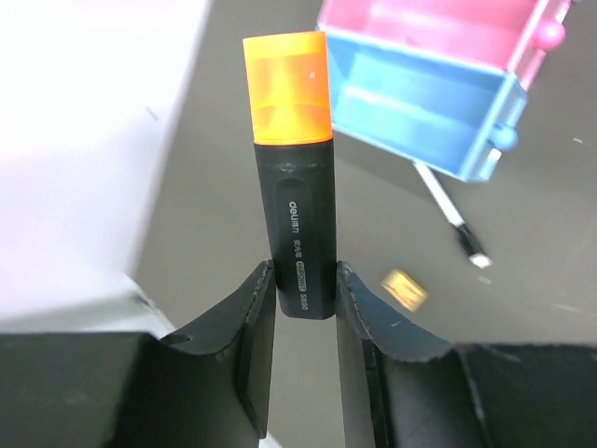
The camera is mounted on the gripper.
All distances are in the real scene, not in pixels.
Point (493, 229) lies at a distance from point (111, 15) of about 47.9 cm.
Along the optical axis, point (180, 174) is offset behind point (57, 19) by 15.5 cm.
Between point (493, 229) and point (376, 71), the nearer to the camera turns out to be point (493, 229).
